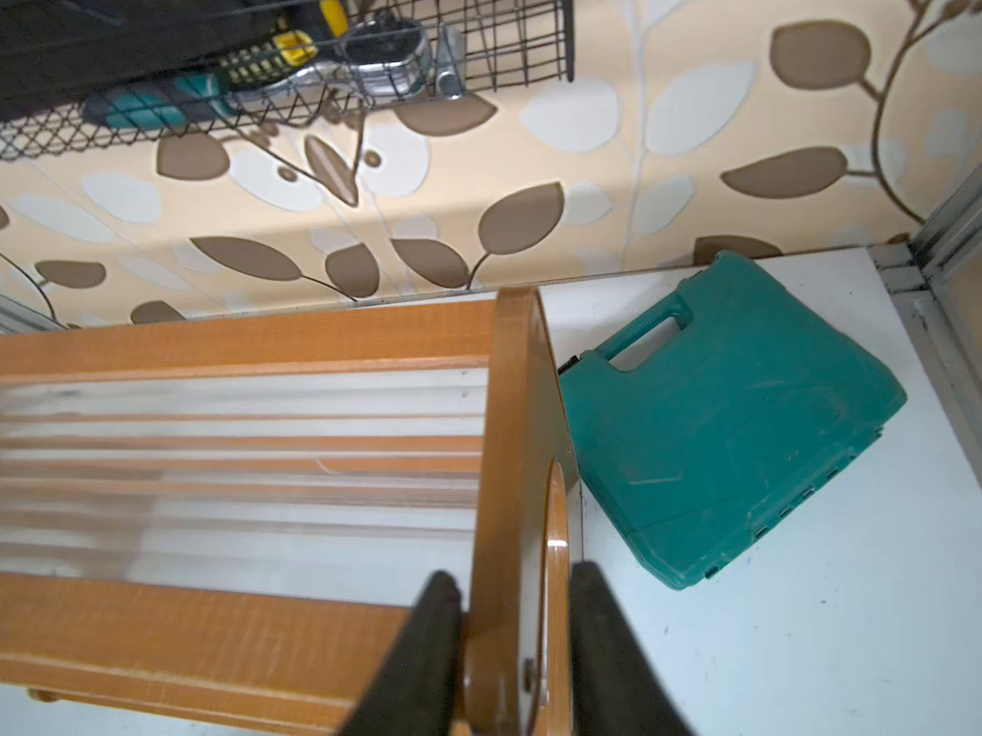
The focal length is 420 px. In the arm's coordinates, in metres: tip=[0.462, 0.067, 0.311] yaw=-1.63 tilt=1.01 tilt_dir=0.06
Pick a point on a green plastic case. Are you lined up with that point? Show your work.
Green plastic case: pixel (727, 411)
Going straight down, the gripper lands at: (509, 593)
Error right in the picture: about 0.135 m
Error up in the picture: about 0.132 m
Picture right, in the arm's axes = (cos(yaw), sin(yaw)) = (cos(-1.63), sin(-1.63)) = (-0.059, -0.998)
Picture up, in the arm's axes = (-sin(yaw), cos(yaw)) = (0.998, -0.059)
Move = error right * picture right + error up * picture up = 0.135 * (-0.059, -0.998) + 0.132 * (0.998, -0.059) = (0.124, -0.143) m
Target = tip + move = (0.462, 0.067) + (0.124, -0.143) = (0.586, -0.076) m
Distance to move = sqrt(0.124^2 + (-0.143)^2) = 0.189 m
Lined up (within 0.02 m)? 0.189 >= 0.02, so no
